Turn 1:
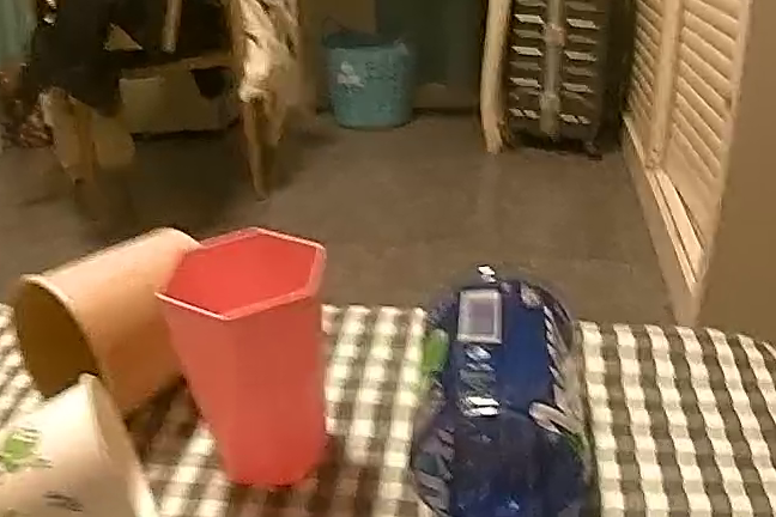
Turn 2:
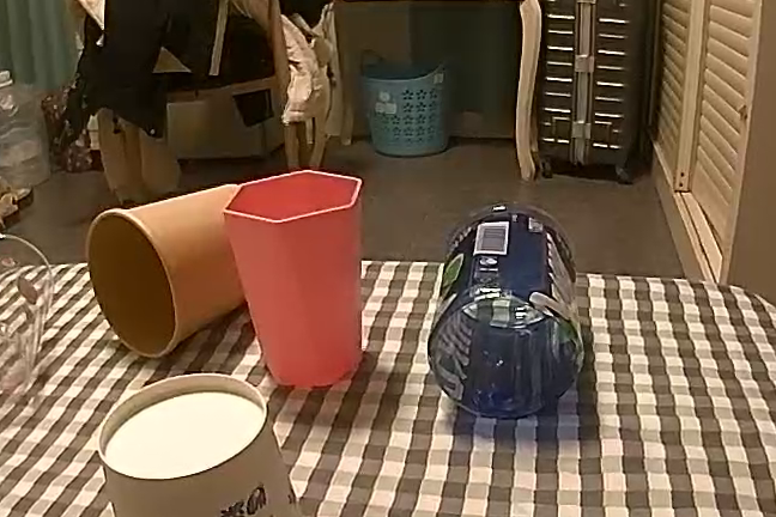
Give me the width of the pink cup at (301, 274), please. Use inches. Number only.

2.3

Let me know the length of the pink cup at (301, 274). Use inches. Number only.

4.2

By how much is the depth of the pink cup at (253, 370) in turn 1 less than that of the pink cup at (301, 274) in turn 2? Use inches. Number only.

2.3

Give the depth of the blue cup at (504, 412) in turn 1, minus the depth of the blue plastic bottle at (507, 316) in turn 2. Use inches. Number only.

-2.1

